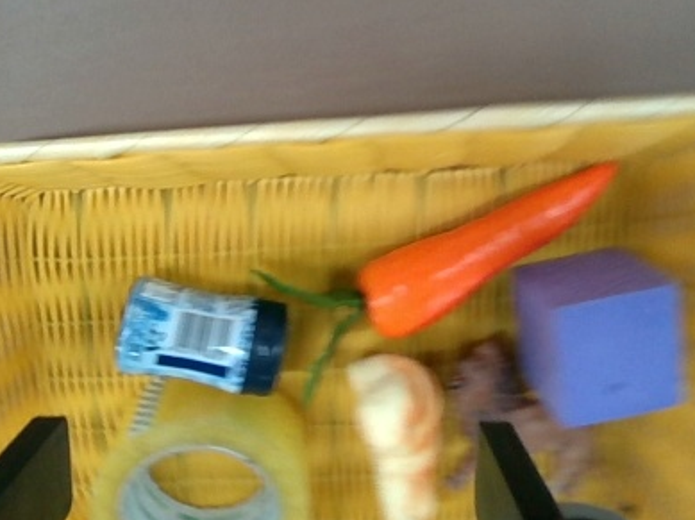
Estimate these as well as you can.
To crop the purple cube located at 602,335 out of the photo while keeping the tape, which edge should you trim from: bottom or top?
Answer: top
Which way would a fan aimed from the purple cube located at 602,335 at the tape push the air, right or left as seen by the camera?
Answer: left
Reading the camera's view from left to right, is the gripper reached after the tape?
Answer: yes
